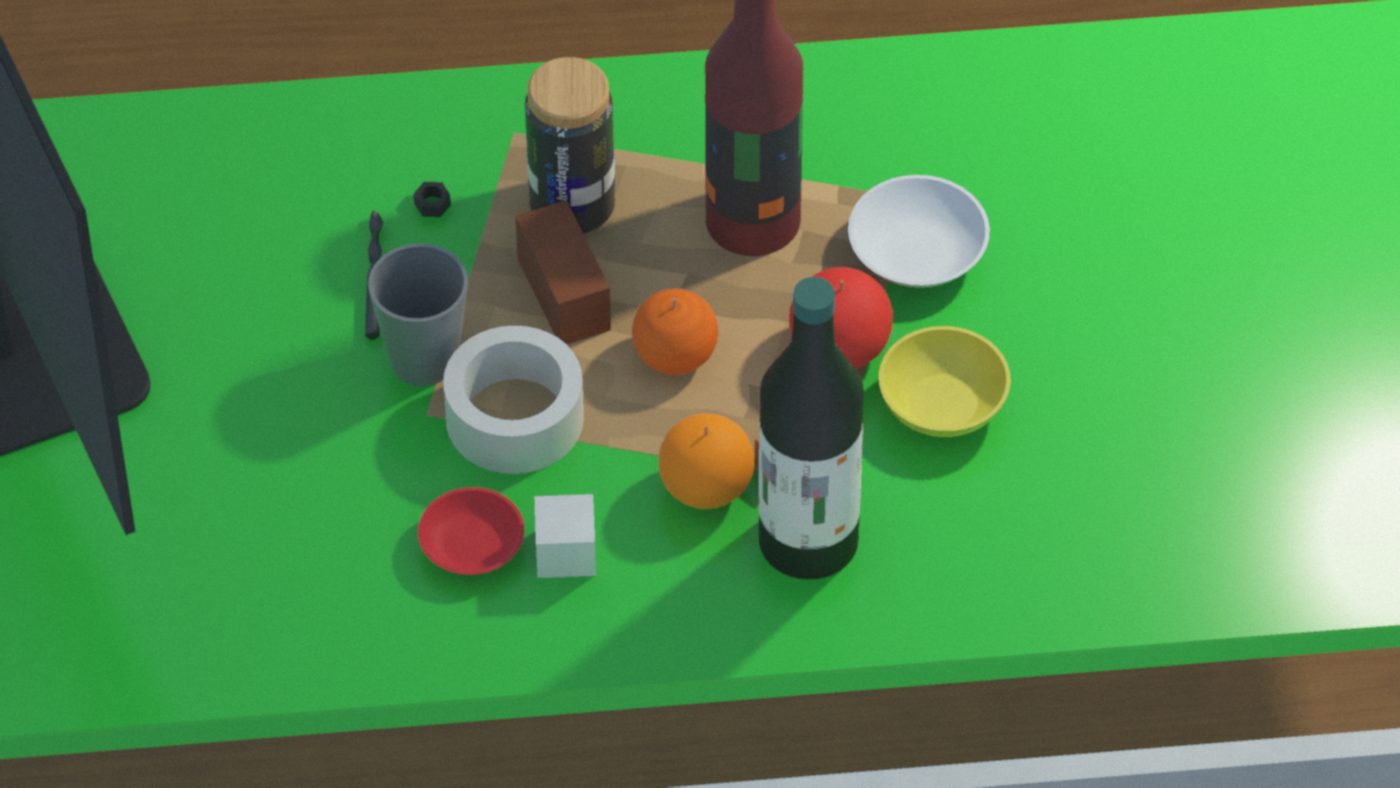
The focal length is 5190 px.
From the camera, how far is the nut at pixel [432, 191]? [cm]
414 centimeters
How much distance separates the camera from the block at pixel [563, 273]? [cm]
403 centimeters
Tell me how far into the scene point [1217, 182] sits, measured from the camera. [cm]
415 centimeters
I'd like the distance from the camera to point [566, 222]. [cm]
406 centimeters
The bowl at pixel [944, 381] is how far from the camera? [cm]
402 centimeters
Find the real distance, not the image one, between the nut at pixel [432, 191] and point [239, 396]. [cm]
25 centimeters
